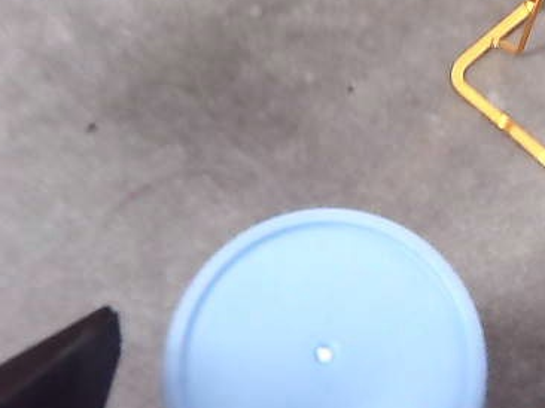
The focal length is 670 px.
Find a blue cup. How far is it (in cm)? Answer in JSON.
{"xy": [325, 375], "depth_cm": 11.6}
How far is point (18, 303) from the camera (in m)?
0.276
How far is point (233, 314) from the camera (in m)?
0.121
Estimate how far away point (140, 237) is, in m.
0.287
